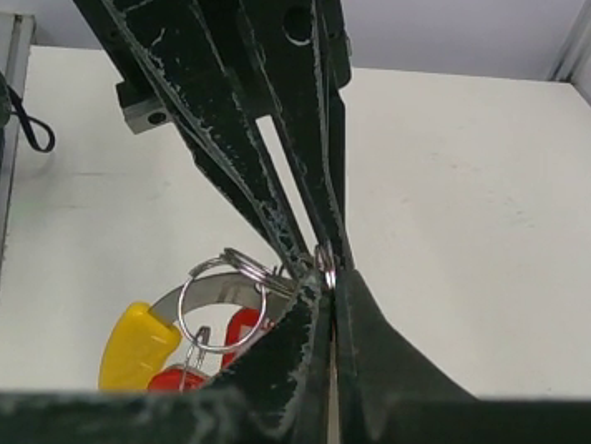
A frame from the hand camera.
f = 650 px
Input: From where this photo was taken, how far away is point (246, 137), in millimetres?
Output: About 165 mm from the camera.
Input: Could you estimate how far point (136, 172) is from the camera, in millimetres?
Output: Around 588 mm.
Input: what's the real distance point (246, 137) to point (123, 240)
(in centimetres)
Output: About 38.3 cm apart.
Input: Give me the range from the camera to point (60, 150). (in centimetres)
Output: The depth is 59.1 cm.
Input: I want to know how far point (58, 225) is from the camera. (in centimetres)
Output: 52.6 cm or so.
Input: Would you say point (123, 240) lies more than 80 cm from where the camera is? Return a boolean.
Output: False
